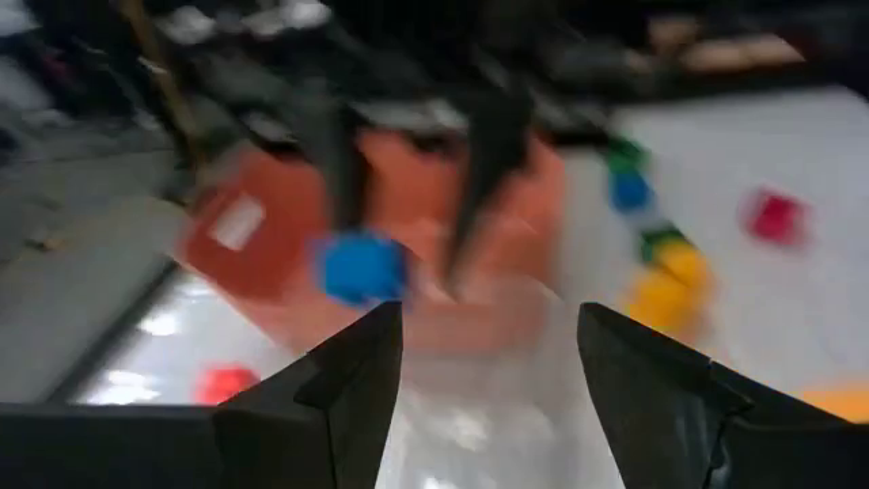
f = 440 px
A string stretched from the orange bin at x=261, y=222 to the small red cube at x=777, y=219 would measure 43.3 centimeters.
The true width of the blue block at x=360, y=258 is 3.5 centimeters.
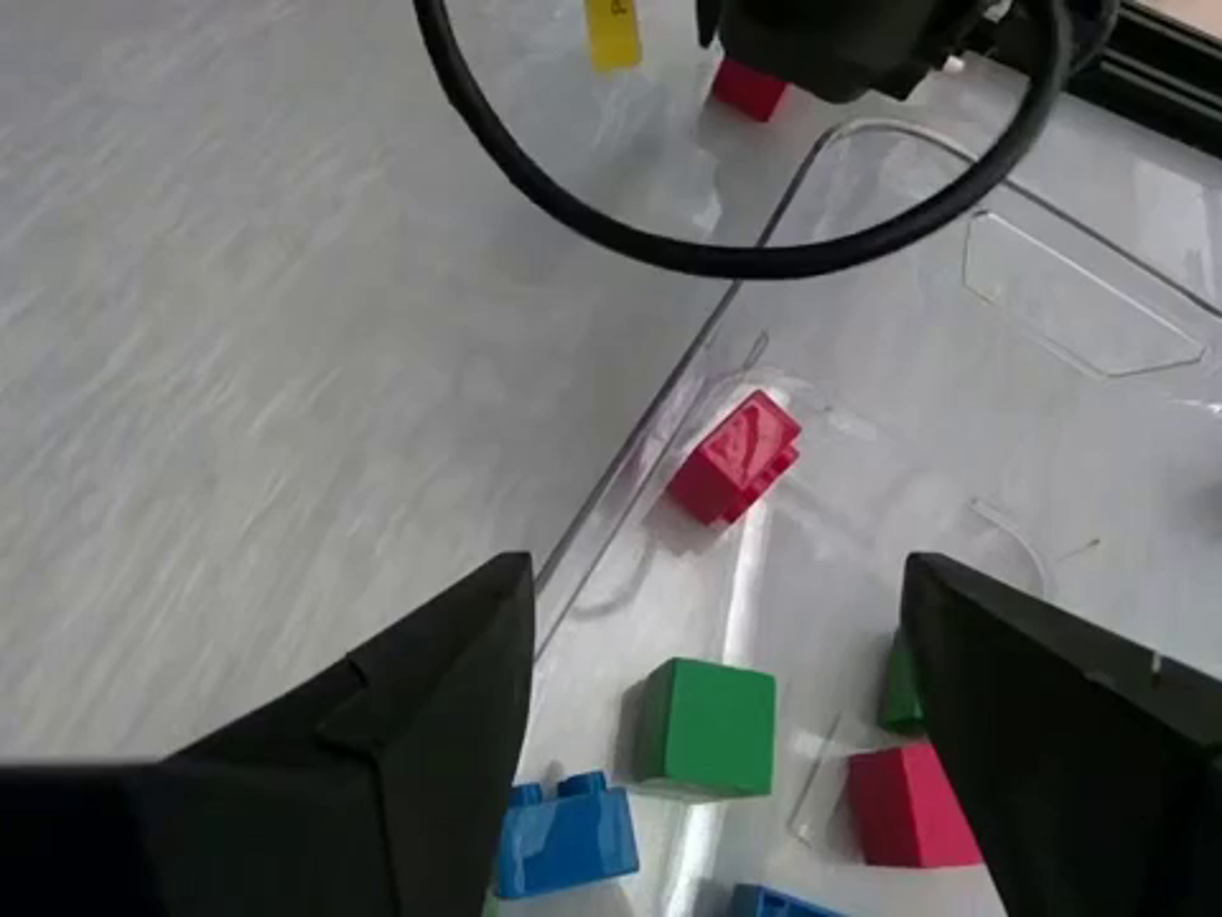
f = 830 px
The true width of the green cube at x=709, y=717 is 3.8 centimeters.
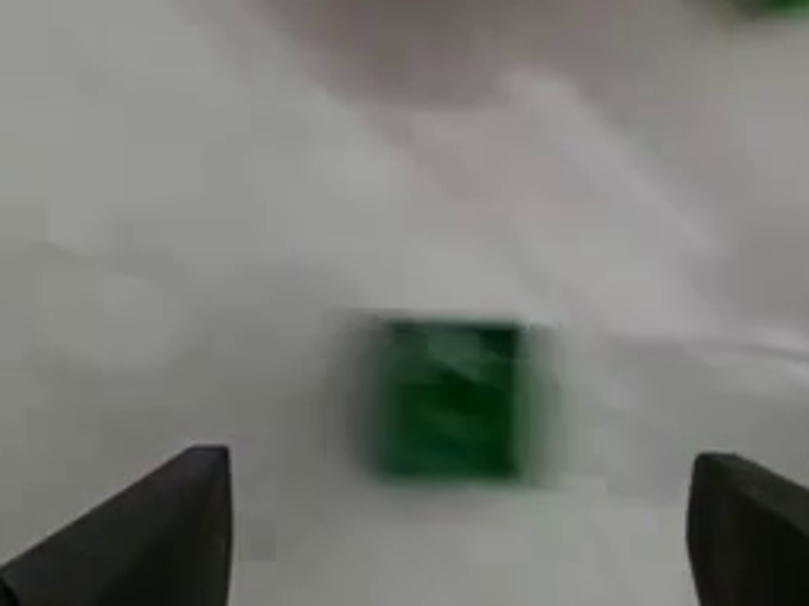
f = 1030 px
The true width of the small green block at x=452, y=395 is 3.2 centimeters.
